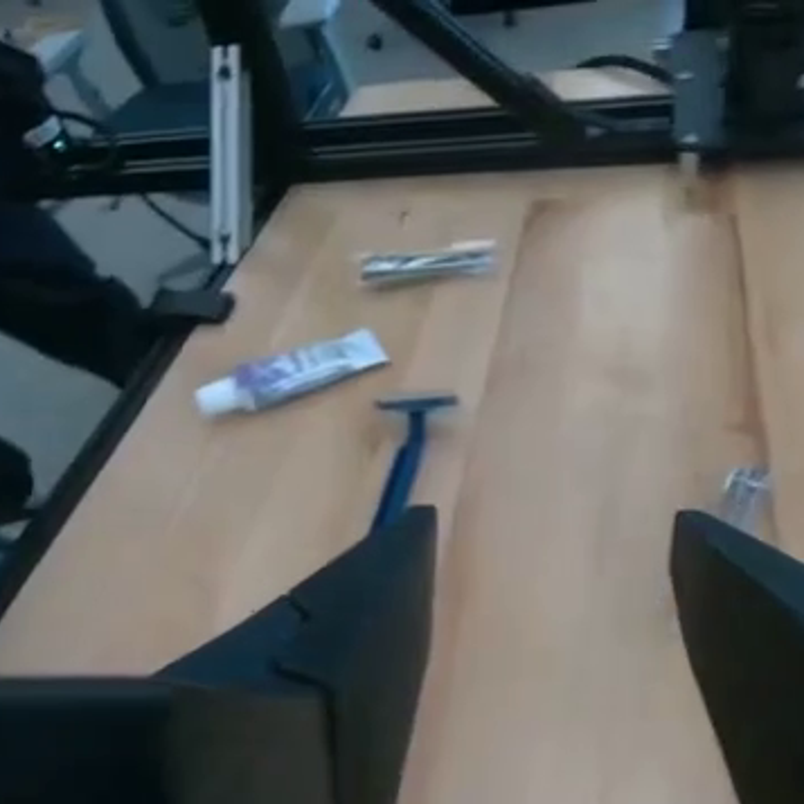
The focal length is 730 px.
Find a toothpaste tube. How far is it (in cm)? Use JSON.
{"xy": [293, 372], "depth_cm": 39.1}
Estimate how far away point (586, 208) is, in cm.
49.3
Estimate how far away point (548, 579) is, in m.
0.297
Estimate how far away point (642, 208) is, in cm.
48.4
